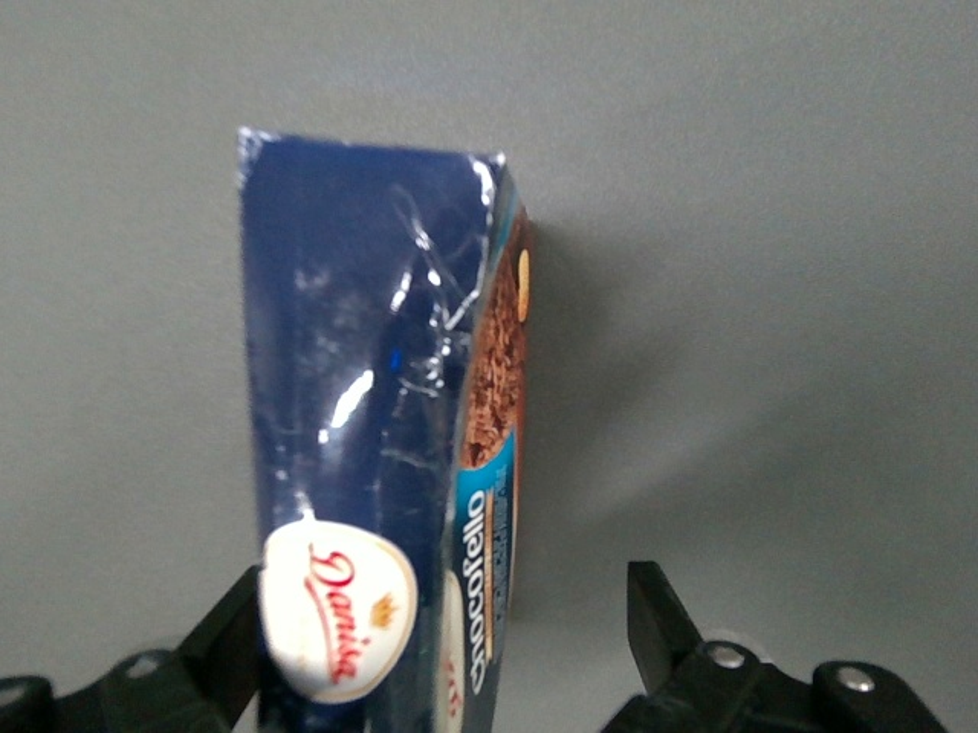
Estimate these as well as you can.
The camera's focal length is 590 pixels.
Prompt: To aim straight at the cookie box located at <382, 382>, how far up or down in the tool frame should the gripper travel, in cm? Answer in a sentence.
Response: Nudge it 6.2 centimetres up.

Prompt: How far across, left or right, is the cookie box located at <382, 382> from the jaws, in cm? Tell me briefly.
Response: Roughly 0.6 centimetres left for the cookie box located at <382, 382>.

